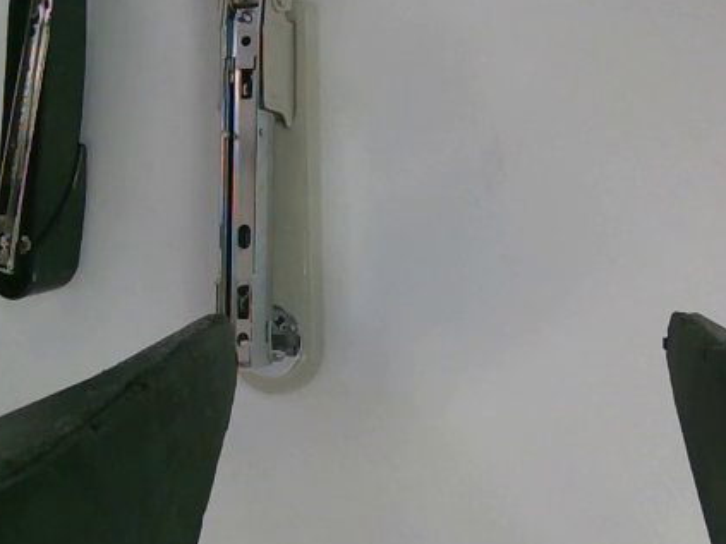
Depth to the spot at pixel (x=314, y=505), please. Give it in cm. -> Its depth is about 29.9 centimeters.
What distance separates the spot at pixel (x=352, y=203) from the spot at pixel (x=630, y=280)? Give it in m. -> About 0.108 meters, straight-line.
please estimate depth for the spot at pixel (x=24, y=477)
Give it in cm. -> That's 8.2 centimeters.
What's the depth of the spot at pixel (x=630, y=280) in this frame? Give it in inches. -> Its depth is about 9.8 inches.
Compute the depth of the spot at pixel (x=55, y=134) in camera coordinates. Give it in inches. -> I'd estimate 12.4 inches.
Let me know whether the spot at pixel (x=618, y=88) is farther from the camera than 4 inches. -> Yes.
